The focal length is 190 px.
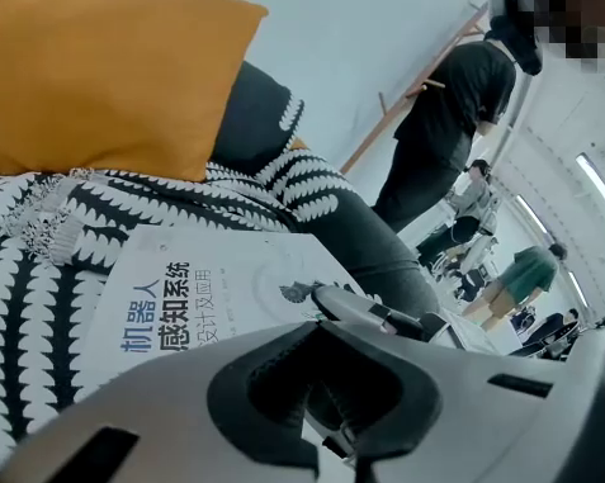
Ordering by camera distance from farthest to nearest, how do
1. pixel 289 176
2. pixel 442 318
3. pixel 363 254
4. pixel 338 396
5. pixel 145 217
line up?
pixel 289 176 → pixel 363 254 → pixel 145 217 → pixel 442 318 → pixel 338 396

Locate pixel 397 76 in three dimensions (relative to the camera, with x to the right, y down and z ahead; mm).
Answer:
(405, -724, 609)

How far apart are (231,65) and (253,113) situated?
0.634 feet

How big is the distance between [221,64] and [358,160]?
0.630 m

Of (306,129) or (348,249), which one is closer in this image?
(348,249)

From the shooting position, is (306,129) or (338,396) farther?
(306,129)

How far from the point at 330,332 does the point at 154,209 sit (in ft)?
1.028

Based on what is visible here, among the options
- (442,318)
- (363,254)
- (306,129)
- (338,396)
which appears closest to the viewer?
(338,396)

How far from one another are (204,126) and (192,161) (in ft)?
0.243

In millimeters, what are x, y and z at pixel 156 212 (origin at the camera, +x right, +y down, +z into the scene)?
(-229, -42, 264)

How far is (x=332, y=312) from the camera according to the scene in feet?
0.557

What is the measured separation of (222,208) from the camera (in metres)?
0.365

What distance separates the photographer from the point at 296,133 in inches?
22.91

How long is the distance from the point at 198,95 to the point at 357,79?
0.619 metres

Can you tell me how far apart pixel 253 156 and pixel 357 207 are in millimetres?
340

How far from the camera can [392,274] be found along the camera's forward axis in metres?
0.378

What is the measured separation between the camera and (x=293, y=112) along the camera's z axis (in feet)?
1.744

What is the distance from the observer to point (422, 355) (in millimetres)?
64

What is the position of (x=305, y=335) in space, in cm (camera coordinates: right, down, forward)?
(0.1, 5.0, 9.7)

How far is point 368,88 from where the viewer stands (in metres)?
0.623

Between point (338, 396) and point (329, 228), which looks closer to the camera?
point (338, 396)

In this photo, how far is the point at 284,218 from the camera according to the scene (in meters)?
0.437

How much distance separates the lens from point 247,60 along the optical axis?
1.288ft
